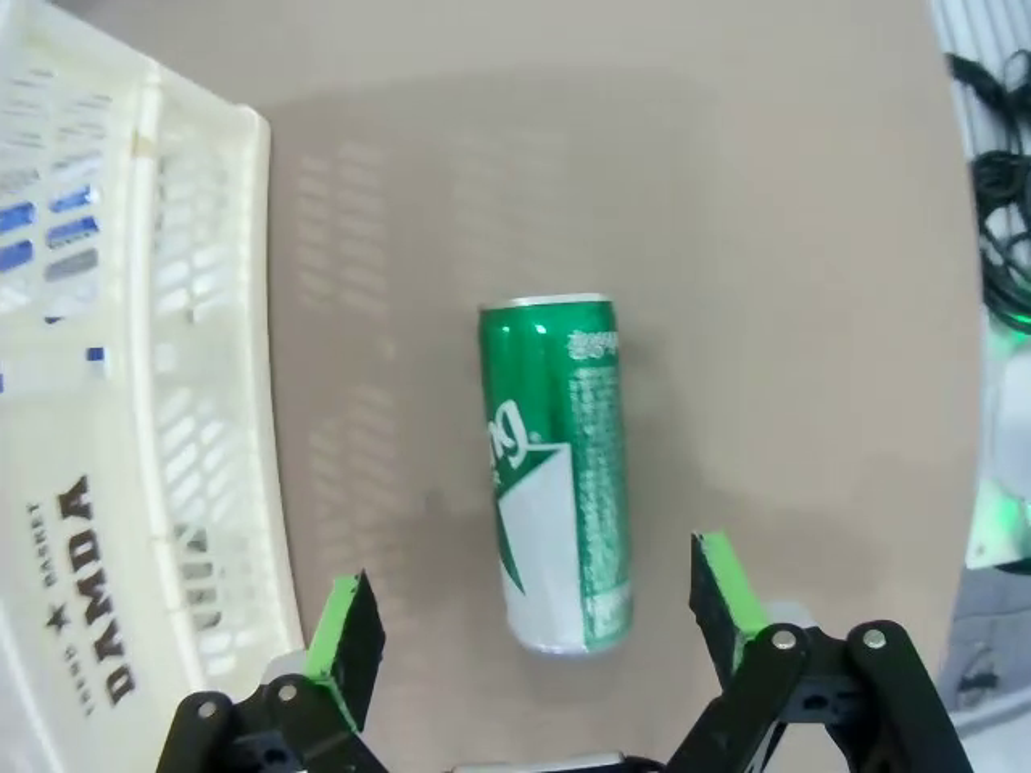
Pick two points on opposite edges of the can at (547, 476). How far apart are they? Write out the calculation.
Actual size ≈ 4.7 cm
Edge pixels: (494, 480), (624, 471)
Apparent size = √((624 − 494)² + (480 − 471)²) = 130 px
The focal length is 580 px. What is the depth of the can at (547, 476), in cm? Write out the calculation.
Distance = focal length × actual size / apparent size = 580 × 4.7 / 130 = 21.0 cm
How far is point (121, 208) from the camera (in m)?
0.154
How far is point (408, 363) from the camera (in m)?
0.252
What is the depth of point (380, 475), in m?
0.259
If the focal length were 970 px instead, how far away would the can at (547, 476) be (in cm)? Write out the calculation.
Distance = focal length × actual size / apparent size = 970 × 4.7 / 130 = 35.1 cm
